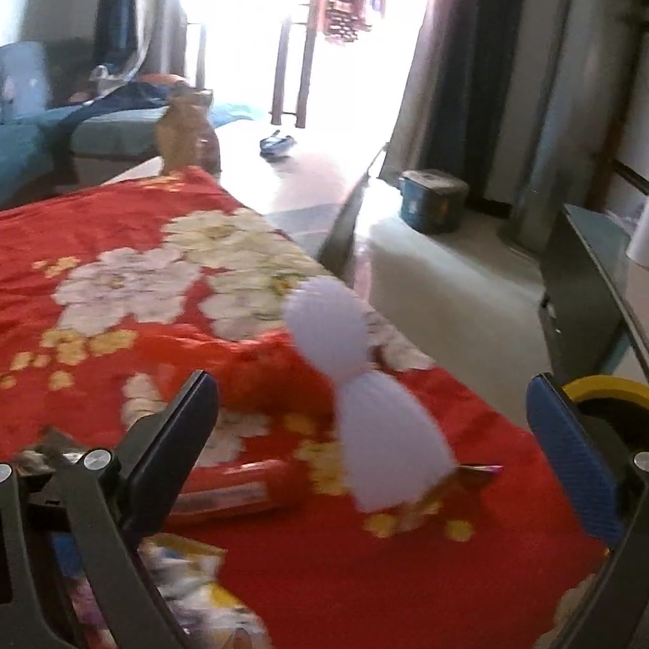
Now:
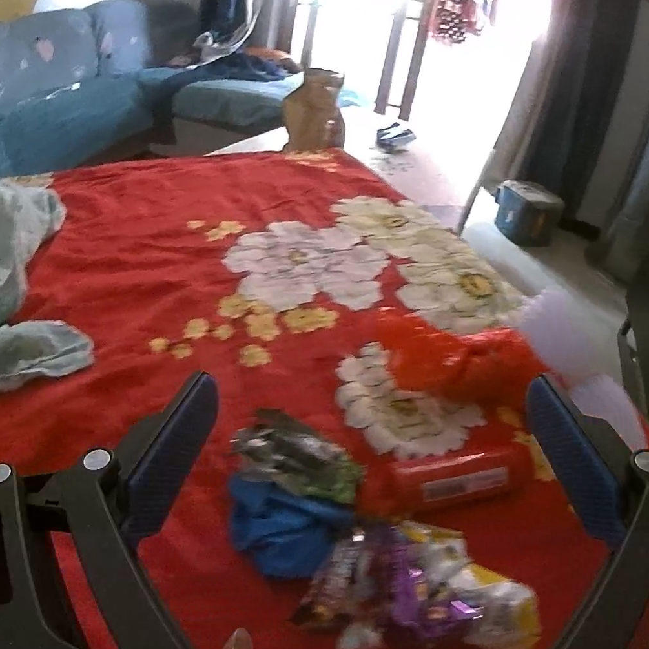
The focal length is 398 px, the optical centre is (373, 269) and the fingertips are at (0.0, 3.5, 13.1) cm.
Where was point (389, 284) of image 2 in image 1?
[195, 297]
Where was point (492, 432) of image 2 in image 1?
[272, 442]
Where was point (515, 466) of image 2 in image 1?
[282, 480]
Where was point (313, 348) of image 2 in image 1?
[110, 368]
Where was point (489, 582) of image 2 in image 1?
[220, 604]
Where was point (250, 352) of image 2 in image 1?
[56, 377]
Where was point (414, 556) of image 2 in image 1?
[153, 569]
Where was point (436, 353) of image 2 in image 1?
[199, 363]
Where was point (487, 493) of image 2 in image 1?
[252, 508]
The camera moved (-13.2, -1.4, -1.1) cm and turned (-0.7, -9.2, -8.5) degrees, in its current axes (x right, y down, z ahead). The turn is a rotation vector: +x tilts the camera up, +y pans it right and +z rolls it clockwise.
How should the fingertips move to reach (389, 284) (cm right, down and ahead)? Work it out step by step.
In image 1: (195, 297)
Lens distortion: too large to triangulate
Depth: about 39.8 cm
Right of the camera = (x - centre x) * depth / focal length = (389 - 373) * 39.8 / 398 = 1.6 cm
Down from the camera = (y - centre y) * depth / focal length = (284 - 269) * 39.8 / 398 = 1.5 cm
Offset = (right, down, depth) - fingertips = (1.6, 1.5, 39.8) - (0.0, 3.5, 13.1) = (1.6, -2.0, 26.7) cm
Between the fingers? no
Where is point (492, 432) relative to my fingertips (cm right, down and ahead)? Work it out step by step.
In image 1: (272, 442)
Lens distortion: too large to triangulate
Depth: about 26.7 cm
Right of the camera: about 8.8 cm
Down from the camera: about 12.0 cm
Offset = (right, down, depth) - fingertips = (8.8, 12.0, 26.7) - (0.0, 3.5, 13.1) = (8.8, 8.5, 13.6) cm
Between the fingers? no
